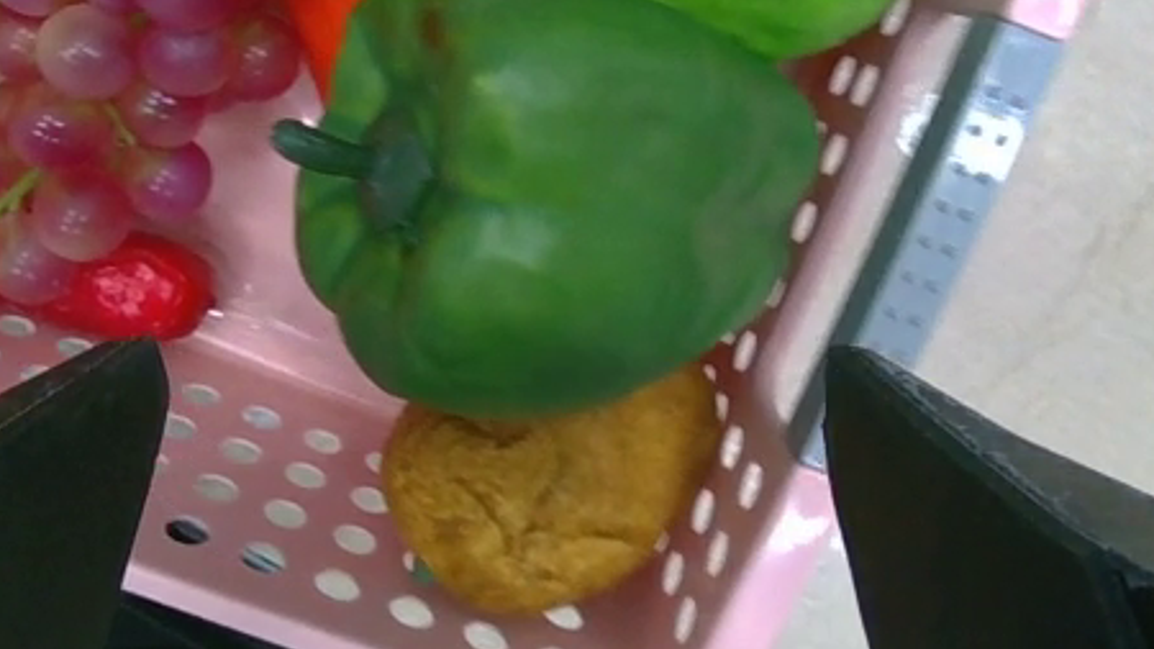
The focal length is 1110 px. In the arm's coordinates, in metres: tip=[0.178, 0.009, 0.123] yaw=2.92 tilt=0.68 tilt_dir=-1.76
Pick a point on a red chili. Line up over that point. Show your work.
Red chili: at (142, 293)
Where the gripper would land: (496, 343)
Error right in the image ≈ -0.084 m
Error up in the image ≈ -0.016 m (measured in the arm's xy plane; from this camera angle, the point appears above the landing spot)
Image right, in the arm's axes = (cos(yaw), sin(yaw)) = (cos(2.92), sin(2.92)) = (-0.976, 0.220)
Image up, in the arm's axes = (-sin(yaw), cos(yaw)) = (-0.220, -0.976)
Move = error right × image right + error up × image up = -0.084 × (-0.976, 0.220) + (-0.016) × (-0.220, -0.976) = (0.086, -0.003) m
Goal = tip + move = (0.178, 0.009) + (0.086, -0.003) = (0.264, 0.006) m
Distance to move = √(0.086² + (-0.003)²) = 0.086 m
Lined up before moving (within 0.02 m)? 0.086 ≥ 0.02, so no
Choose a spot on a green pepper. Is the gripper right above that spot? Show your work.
Green pepper: at (557, 157)
Where the gripper would land: (496, 343)
Error right in the image ≈ 0.009 m
Error up in the image ≈ 0.027 m
Image right, in the arm's axes = (cos(yaw), sin(yaw)) = (cos(2.92), sin(2.92)) = (-0.976, 0.220)
Image up, in the arm's axes = (-sin(yaw), cos(yaw)) = (-0.220, -0.976)
Move = error right × image right + error up × image up = 0.009 × (-0.976, 0.220) + 0.027 × (-0.220, -0.976) = (-0.015, -0.024) m
Goal = tip + move = (0.178, 0.009) + (-0.015, -0.024) = (0.163, -0.015) m
Distance to move = √((-0.015)² + (-0.024)²) = 0.028 m
Lined up (within 0.02 m)? 0.028 ≥ 0.02, so no
